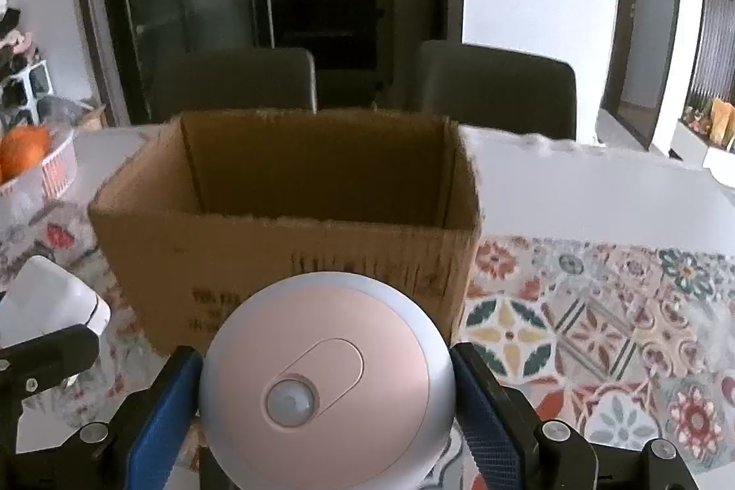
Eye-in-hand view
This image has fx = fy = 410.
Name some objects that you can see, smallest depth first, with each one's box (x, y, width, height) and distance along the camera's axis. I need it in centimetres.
1. brown cardboard box: [89, 110, 391, 243], 38.4 cm
2. dark gray chair: [149, 47, 168, 74], 70.3 cm
3. dark gray chair: [398, 40, 179, 100], 72.9 cm

